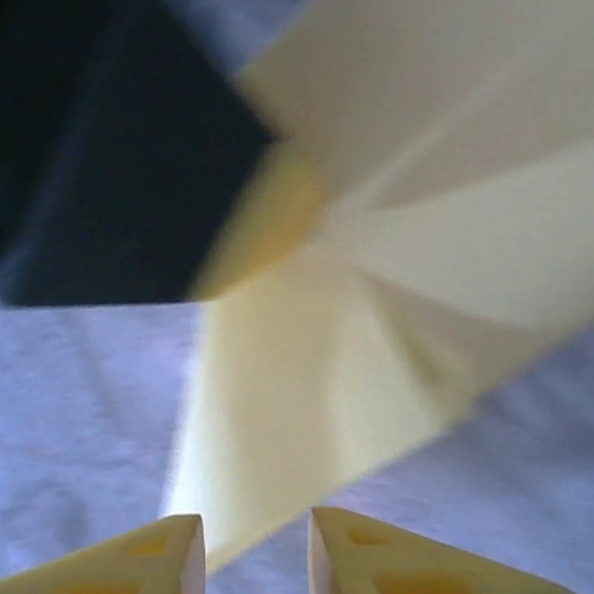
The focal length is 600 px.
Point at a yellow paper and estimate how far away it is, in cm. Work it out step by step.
Pixel: (517, 110)
Endpoints: (304, 14), (538, 355)
Apparent size = sqrt((538 - 304)^2 + (355 - 14)^2) = 414 px
Real size: about 9.5 cm
Depth = focal length * real size / apparent size = 600 * 9.5 / 414 = 13.8 cm
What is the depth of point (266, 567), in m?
0.158
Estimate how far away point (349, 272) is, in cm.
14.3
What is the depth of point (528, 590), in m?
0.066
